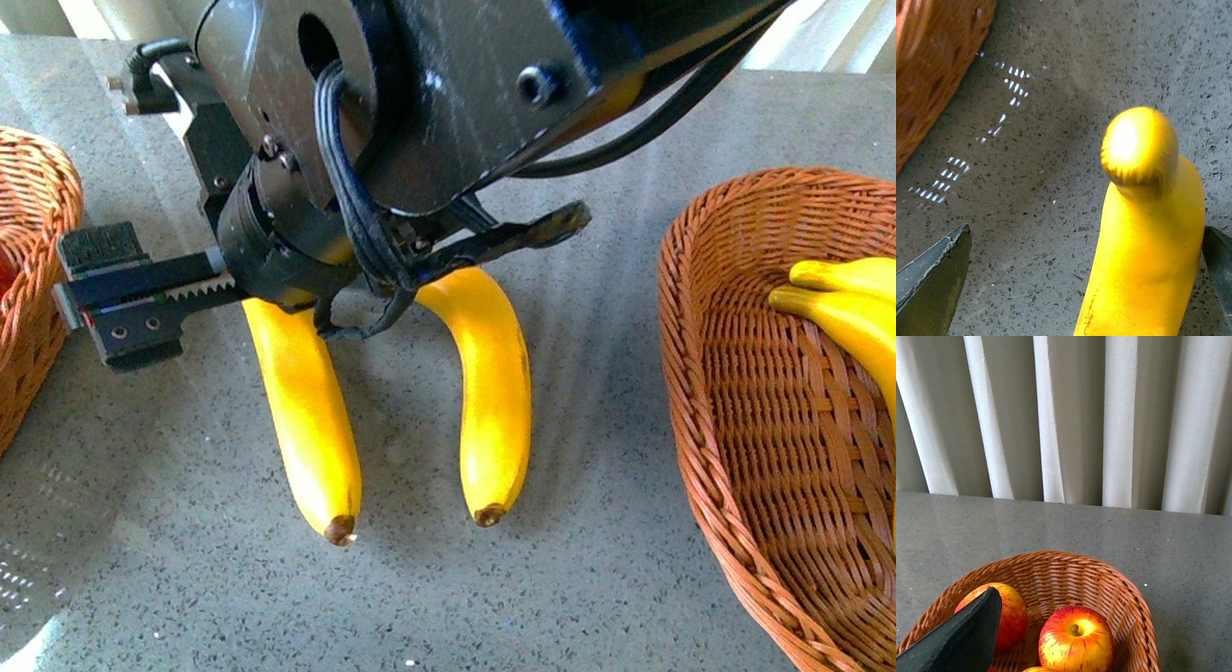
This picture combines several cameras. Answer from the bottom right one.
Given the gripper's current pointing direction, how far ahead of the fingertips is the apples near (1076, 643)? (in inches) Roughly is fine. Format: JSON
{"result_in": 5}
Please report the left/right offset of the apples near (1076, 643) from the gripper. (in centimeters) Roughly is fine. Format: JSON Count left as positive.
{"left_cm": 3}
